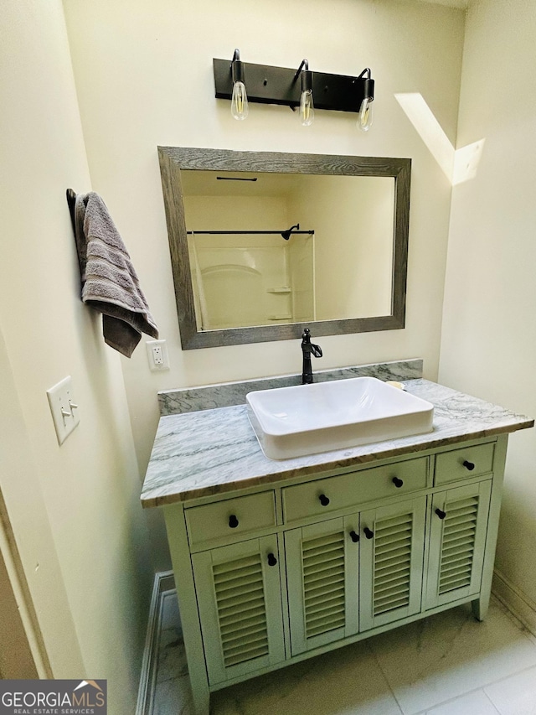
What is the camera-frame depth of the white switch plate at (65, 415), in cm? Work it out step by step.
Edge pixels: (70, 376), (59, 445)
Real size across the view ≈ 14.9 cm
Size in pixels = sqrt((70 - 59)^2 + (445 - 376)^2) = 70 px
Focal length ≈ 300 px
Distance = focal length * real size / size in pixels = 300 * 14.9 / 70 = 63.9 cm
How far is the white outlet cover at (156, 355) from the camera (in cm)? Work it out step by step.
Edge pixels: (155, 340), (160, 371)
Real size across the view ≈ 12.7 cm
Size in pixels = sqrt((160 - 155)^2 + (371 - 340)^2) = 31 px
Distance = focal length * real size / size in pixels = 300 * 12.7 / 31 = 122.9 cm
